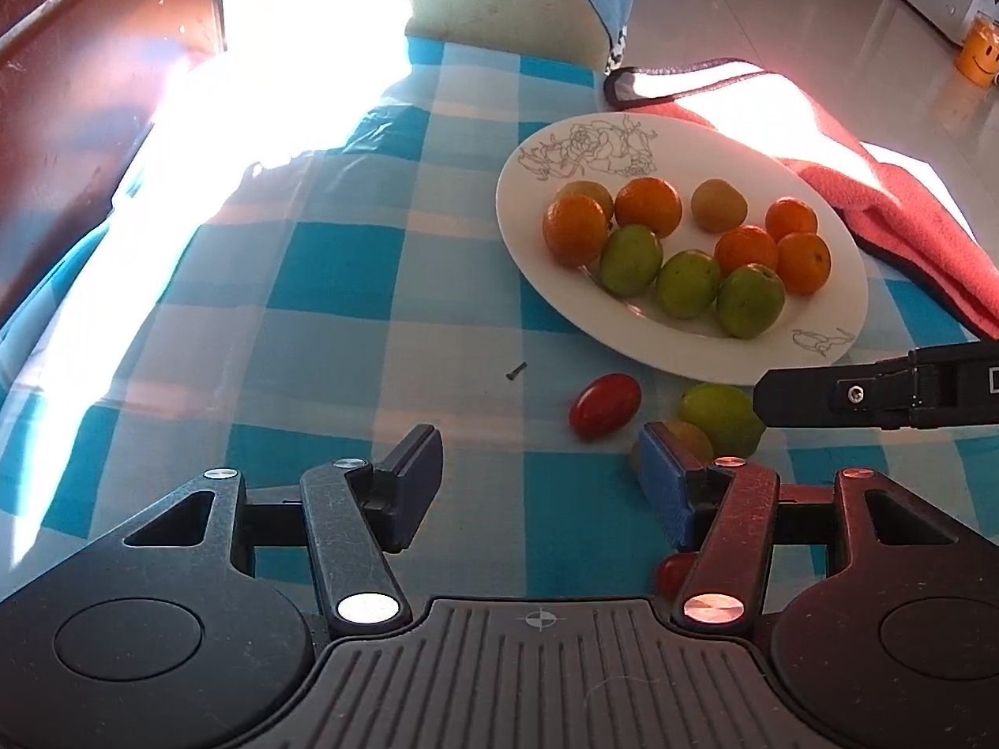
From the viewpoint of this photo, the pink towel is 0.320 m away.
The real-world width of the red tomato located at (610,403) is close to 0.020 m.
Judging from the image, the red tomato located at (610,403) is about 0.031 m long.
